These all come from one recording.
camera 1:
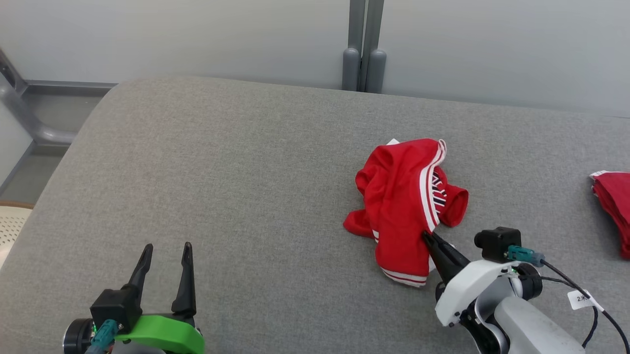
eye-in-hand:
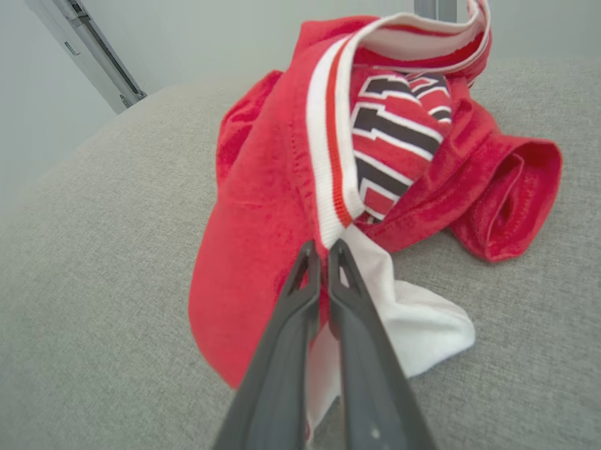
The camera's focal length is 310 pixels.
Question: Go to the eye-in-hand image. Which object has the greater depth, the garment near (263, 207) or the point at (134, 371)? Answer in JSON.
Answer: {"answer": "point at (134, 371)"}

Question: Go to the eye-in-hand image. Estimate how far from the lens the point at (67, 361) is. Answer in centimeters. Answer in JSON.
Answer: {"answer_cm": 20.6}

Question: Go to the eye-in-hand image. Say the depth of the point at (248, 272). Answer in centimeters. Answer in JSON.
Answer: {"answer_cm": 11.3}

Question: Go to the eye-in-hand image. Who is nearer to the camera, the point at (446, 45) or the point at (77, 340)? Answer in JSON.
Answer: {"answer": "point at (446, 45)"}

